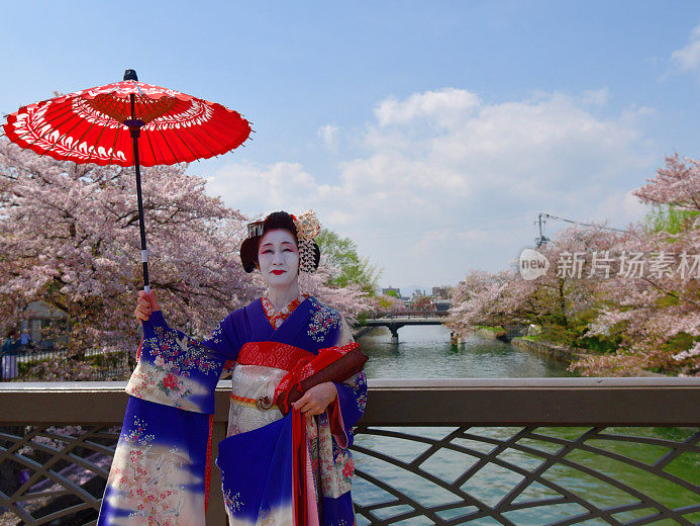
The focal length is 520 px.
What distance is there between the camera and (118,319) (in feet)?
24.5

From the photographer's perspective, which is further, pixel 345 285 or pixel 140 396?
pixel 345 285

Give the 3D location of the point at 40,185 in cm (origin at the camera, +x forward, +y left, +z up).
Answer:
(756, 451, 113)

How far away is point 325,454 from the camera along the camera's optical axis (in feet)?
5.00

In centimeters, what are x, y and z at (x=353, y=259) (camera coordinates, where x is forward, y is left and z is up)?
(3170, -18, 21)

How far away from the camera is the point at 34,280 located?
672 cm

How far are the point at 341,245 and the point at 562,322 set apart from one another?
1511 cm

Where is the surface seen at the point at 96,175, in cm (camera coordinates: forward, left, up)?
(824, 402, 138)

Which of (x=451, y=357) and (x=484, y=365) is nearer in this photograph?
(x=484, y=365)

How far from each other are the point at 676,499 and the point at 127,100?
8753 millimetres

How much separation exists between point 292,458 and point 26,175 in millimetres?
7922

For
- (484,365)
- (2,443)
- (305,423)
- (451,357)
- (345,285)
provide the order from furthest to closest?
(345,285), (451,357), (484,365), (2,443), (305,423)

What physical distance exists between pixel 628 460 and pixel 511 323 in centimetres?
1877

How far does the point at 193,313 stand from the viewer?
8339 millimetres

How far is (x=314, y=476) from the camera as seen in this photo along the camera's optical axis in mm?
1514

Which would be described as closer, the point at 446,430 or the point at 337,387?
the point at 337,387

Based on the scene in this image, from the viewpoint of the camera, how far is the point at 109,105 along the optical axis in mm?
1678

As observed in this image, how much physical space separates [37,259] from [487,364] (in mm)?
16128

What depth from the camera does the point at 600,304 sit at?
50.2ft

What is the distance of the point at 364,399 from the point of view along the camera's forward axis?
1.56 metres

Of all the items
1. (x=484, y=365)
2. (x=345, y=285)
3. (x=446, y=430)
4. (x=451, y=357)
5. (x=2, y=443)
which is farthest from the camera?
(x=345, y=285)

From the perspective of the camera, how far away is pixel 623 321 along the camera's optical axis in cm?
1169

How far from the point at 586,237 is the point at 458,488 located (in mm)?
18764
